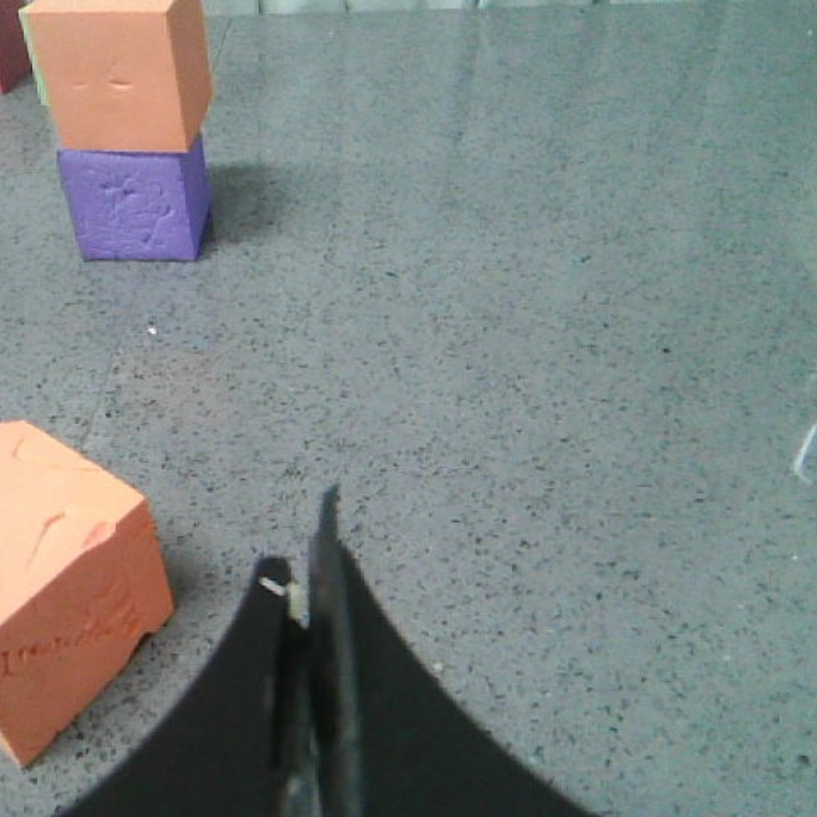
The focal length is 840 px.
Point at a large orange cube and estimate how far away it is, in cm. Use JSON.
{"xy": [123, 63], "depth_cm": 35.6}
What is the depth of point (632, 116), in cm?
51.8
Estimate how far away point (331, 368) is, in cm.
36.1
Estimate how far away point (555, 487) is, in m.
0.307
